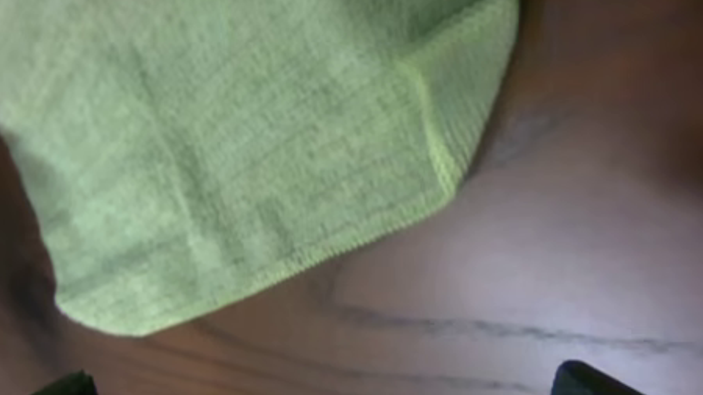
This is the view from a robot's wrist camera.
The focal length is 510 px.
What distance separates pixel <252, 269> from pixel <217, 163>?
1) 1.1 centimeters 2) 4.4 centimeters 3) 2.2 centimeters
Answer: 2
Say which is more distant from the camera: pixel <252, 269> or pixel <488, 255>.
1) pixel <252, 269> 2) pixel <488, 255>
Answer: 1
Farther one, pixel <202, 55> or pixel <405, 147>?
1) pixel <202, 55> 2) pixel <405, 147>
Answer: 1
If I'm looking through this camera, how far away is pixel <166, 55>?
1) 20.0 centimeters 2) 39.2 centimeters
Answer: 1
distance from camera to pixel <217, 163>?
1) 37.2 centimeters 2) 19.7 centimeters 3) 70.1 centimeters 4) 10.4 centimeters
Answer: 2
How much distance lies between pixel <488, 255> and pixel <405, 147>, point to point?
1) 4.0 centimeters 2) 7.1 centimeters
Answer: 1
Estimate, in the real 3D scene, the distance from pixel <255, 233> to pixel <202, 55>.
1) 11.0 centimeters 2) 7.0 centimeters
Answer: 2
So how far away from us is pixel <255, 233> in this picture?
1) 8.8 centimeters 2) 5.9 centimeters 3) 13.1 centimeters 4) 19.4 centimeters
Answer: 4
